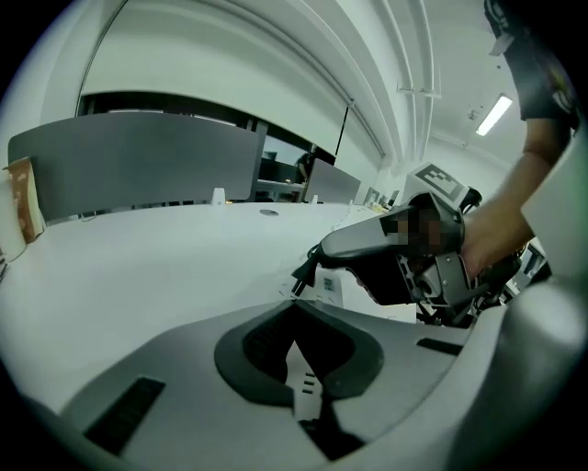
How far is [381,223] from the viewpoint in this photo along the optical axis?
0.116 meters

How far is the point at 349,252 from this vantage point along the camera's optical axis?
12.3 centimetres

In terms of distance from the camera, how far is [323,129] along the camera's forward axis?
971 mm

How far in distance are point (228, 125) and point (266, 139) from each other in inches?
22.88

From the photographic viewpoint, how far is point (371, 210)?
4.917 ft

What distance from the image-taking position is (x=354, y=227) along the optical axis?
12.9 cm

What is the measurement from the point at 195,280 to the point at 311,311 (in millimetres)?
159

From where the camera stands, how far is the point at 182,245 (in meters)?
0.208

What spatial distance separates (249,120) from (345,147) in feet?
3.577

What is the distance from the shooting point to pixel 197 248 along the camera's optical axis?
21.4cm

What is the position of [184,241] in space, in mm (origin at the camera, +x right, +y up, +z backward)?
(-201, -15, -219)

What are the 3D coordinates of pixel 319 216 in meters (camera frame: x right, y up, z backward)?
(0.116, 0.074, -0.596)

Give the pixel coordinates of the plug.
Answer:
(302, 271)

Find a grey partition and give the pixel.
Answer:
(138,169)

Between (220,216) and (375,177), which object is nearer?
(220,216)

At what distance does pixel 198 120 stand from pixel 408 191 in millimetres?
479

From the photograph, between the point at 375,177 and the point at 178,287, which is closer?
the point at 178,287

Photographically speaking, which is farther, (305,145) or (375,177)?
(375,177)

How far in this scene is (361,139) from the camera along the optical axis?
145.1 centimetres

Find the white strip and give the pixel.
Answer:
(300,370)
